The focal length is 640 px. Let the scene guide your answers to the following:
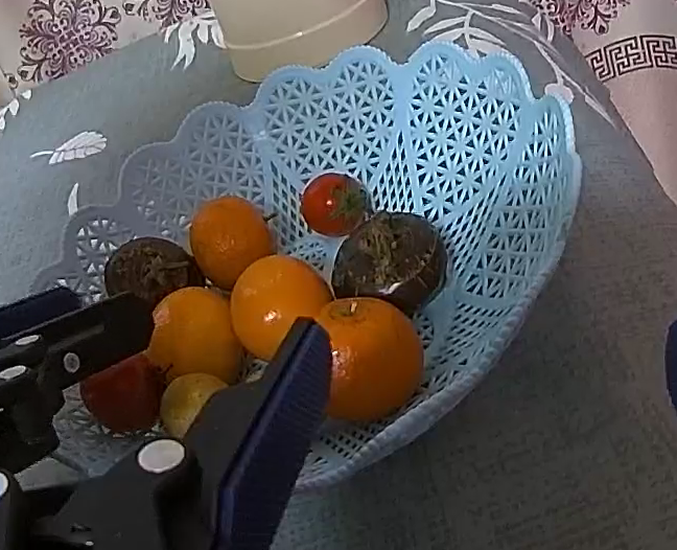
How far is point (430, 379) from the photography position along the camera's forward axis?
0.670ft

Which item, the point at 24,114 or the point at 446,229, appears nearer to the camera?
the point at 446,229

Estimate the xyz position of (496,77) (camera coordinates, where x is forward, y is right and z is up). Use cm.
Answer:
(23.2, 5.9, 7.5)

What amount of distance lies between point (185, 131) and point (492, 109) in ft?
0.483

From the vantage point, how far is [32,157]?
506 mm

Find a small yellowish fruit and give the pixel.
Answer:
(190, 402)

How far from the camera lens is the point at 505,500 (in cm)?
16.1

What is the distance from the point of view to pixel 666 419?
155 mm

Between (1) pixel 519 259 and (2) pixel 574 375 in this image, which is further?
(1) pixel 519 259

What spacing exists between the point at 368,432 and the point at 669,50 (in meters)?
0.724

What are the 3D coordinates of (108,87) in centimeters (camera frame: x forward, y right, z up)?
(55.5, -22.0, 16.1)

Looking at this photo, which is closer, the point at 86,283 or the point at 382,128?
the point at 86,283

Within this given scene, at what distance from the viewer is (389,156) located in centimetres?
28.2

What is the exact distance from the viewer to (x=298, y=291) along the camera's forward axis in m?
0.217

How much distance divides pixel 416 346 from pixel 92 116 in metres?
0.425

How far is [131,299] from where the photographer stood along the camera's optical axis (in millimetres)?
191

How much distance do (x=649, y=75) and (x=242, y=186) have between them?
653mm

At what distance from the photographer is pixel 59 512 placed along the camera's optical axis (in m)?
0.082
